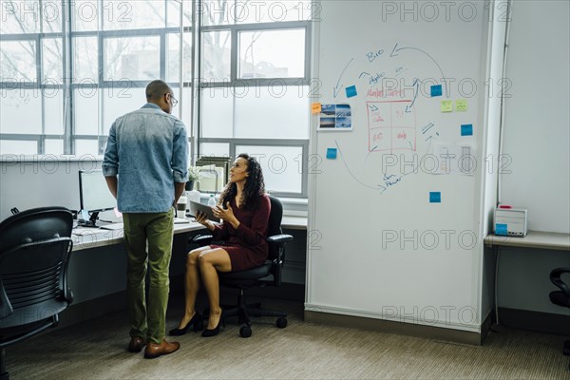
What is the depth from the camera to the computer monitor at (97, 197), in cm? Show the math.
Edges: (97, 169), (97, 226)
Physical span parallel to the image plane ≈ 33.7 cm
Apparent span = 226 − 169 = 57 px
Focal length ≈ 590 px
Depth = focal length × physical span ÷ apparent span = 590 × 33.7 ÷ 57 = 348.8 cm
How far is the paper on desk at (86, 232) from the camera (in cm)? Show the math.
Edges: (72, 232), (100, 231)
Physical span parallel to the image plane ≈ 15.3 cm
Apparent span = √((100 − 72)² + (232 − 231)²) = 28 px
Depth = focal length × physical span ÷ apparent span = 590 × 15.3 ÷ 28 = 322.4 cm
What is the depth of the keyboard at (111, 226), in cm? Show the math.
Edges: (99, 227), (123, 226)
Physical span parallel to the image plane ≈ 13.4 cm
Apparent span = √((123 − 99)² + (227 − 226)²) = 24 px
Depth = focal length × physical span ÷ apparent span = 590 × 13.4 ÷ 24 = 329.4 cm
